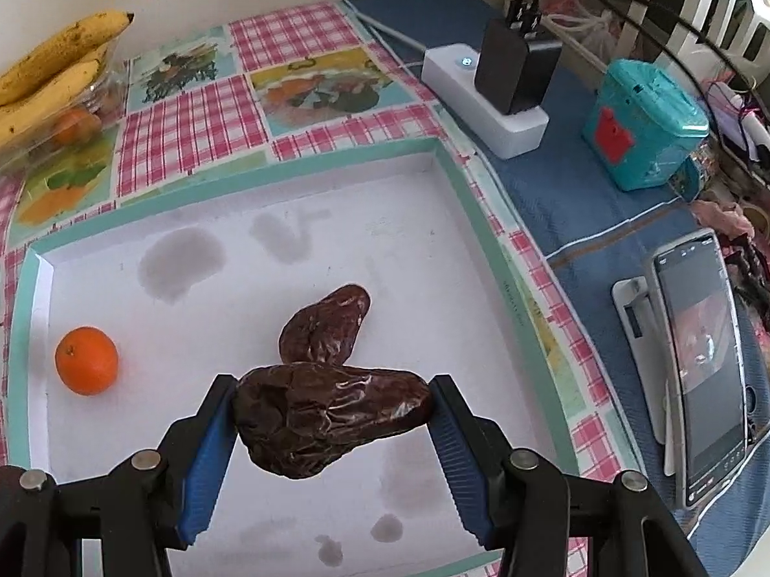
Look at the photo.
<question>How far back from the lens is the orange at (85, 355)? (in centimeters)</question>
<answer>Around 18.2 centimeters.</answer>
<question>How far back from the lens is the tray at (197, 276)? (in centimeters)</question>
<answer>Around 23.3 centimeters.</answer>
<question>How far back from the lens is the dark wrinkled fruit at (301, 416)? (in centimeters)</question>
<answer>Around 9.9 centimeters.</answer>
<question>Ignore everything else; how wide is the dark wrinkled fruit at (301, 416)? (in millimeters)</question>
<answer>Around 26 millimeters.</answer>
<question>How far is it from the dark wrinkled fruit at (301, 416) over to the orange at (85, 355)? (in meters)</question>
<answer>Around 0.149 meters.</answer>
